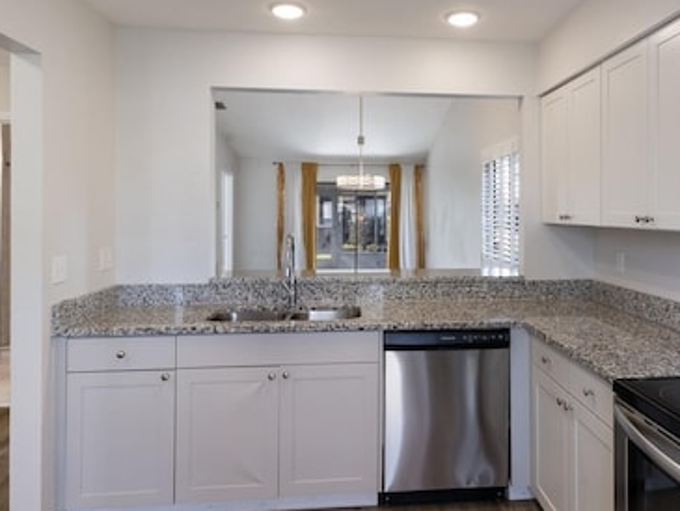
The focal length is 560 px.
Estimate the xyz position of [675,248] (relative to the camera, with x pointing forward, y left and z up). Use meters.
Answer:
(2.34, -1.50, 0.03)

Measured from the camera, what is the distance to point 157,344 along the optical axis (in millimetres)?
2700

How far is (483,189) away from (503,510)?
179 centimetres

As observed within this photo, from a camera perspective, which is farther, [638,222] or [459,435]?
[459,435]

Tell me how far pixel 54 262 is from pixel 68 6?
1.17 metres

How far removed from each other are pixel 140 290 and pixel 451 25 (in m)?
2.22

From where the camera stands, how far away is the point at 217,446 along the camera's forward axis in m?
2.75

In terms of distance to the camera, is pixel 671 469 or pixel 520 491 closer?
pixel 671 469

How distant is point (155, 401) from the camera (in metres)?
2.73

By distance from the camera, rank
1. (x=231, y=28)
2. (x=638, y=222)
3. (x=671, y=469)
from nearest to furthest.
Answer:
(x=671, y=469) < (x=638, y=222) < (x=231, y=28)

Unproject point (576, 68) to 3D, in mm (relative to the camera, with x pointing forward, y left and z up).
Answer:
(2563, -1171, 924)

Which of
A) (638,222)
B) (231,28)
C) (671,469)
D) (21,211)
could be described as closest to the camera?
(671,469)

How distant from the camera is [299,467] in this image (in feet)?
9.09

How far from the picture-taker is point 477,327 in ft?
8.73

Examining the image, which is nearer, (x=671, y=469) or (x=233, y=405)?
(x=671, y=469)

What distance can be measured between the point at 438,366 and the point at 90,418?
1.59 metres

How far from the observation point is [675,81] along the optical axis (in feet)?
6.00

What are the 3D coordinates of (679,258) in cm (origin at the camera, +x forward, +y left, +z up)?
(231, -150, -1)

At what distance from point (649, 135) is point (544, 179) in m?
1.10

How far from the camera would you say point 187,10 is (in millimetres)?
2802

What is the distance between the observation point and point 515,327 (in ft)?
8.82

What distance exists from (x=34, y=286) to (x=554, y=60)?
2715 millimetres

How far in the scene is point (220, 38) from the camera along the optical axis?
312cm
